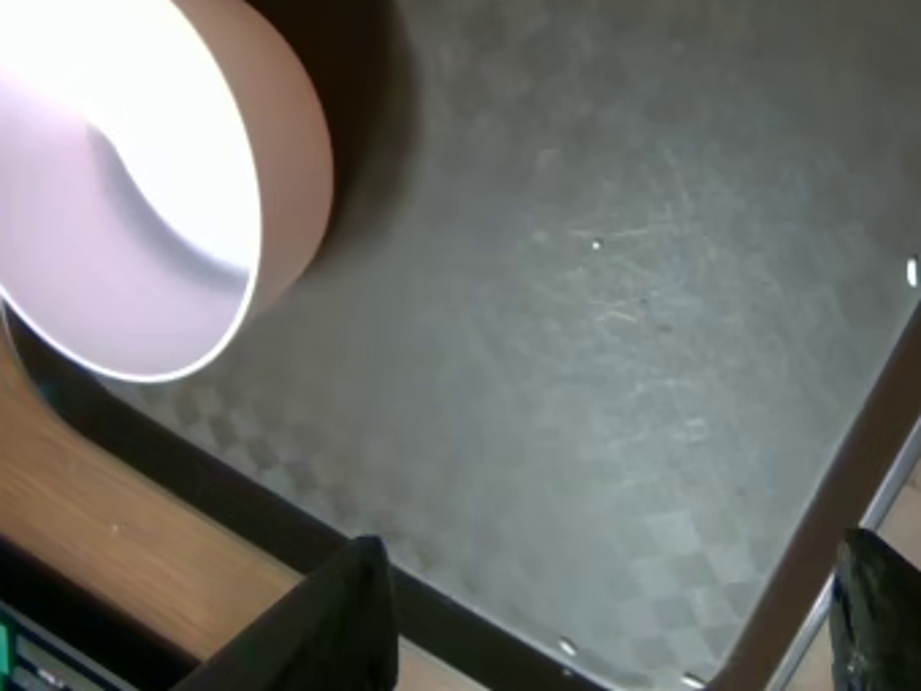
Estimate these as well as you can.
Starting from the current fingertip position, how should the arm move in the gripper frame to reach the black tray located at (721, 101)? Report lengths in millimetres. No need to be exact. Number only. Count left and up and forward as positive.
-29, 23, 140
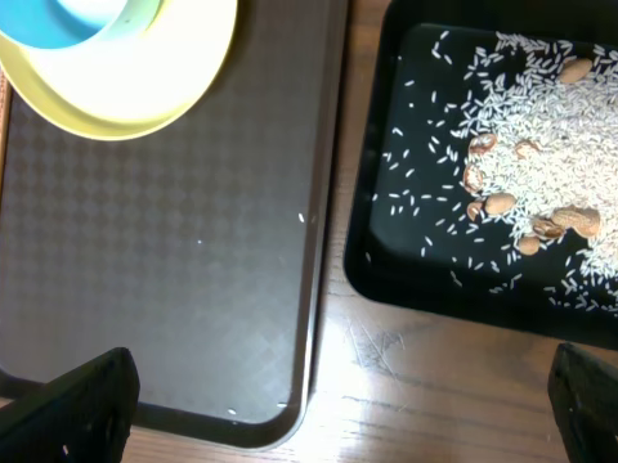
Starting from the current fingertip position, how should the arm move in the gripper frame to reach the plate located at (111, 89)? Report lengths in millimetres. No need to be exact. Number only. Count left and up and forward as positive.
164, 39, 244
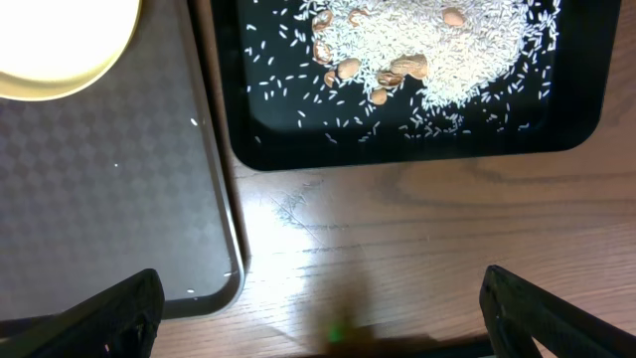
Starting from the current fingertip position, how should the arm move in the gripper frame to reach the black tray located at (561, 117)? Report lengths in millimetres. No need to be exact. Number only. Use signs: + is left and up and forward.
-203, 6, 190
